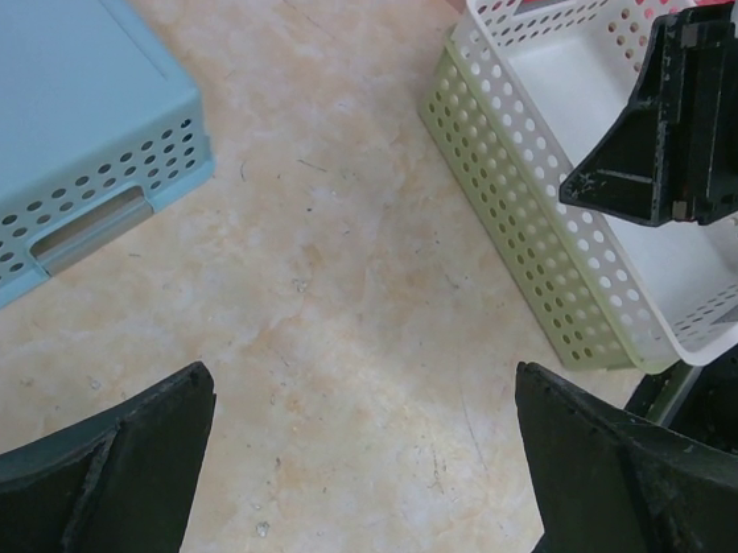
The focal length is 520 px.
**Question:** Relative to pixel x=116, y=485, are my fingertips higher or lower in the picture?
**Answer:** The fingertips are higher in the picture.

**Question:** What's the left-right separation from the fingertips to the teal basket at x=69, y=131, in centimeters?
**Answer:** Around 16.5 cm left.

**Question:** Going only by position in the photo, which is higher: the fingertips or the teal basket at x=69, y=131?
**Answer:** In the photo, the teal basket at x=69, y=131 appears higher than the fingertips.

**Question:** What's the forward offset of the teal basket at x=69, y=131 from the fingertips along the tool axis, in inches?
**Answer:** 6.9 in.

